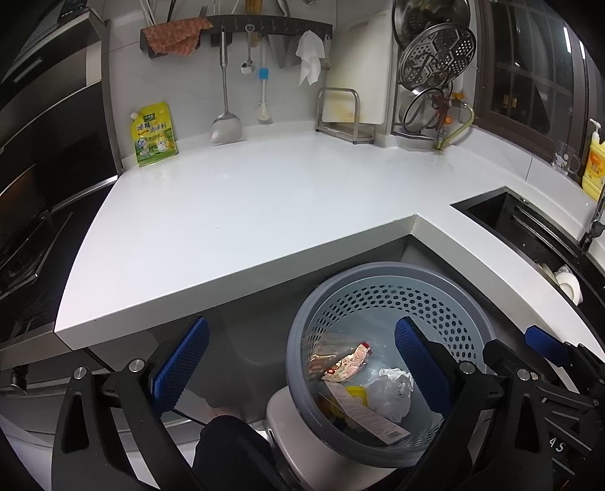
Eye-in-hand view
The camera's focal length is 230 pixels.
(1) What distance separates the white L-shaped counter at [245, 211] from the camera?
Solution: Approximately 11.6in.
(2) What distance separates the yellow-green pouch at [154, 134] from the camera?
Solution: Approximately 19.6in.
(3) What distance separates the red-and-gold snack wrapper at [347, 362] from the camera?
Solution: Approximately 16.2in.
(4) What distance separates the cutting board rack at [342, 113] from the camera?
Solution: Approximately 24.1in.
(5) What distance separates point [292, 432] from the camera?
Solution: Approximately 13.5in.
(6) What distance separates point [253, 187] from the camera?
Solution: Approximately 13.9in.
